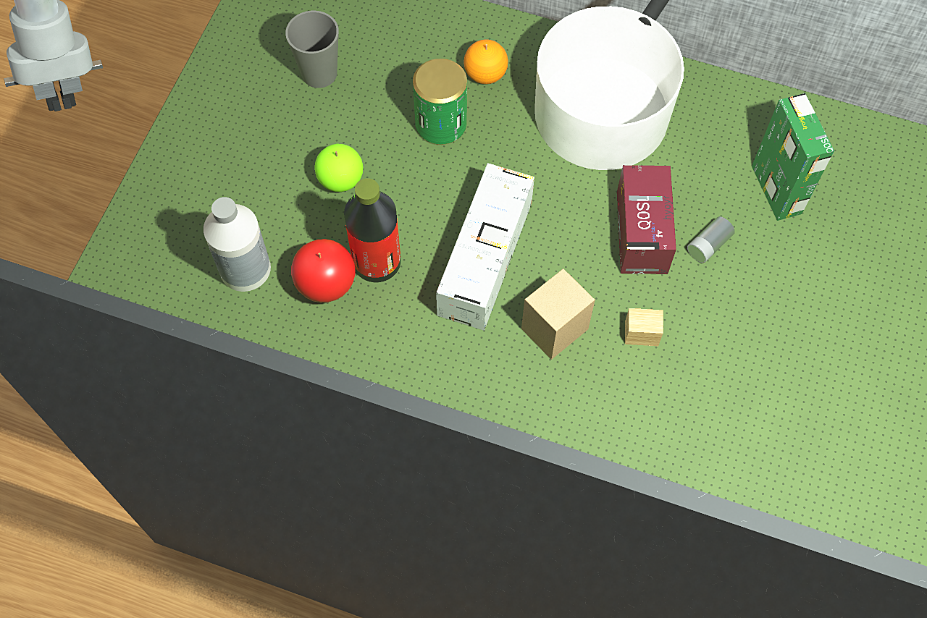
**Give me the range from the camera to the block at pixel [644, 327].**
around 1.58 m

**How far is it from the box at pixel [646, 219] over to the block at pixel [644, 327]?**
around 0.15 m

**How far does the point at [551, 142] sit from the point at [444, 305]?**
around 0.31 m

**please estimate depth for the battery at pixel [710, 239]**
around 1.64 m

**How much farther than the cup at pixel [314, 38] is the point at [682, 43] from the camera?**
around 0.40 m

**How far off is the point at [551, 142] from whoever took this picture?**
around 1.73 m

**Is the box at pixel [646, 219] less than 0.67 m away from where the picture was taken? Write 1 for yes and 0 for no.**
0

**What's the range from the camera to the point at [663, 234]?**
around 1.60 m

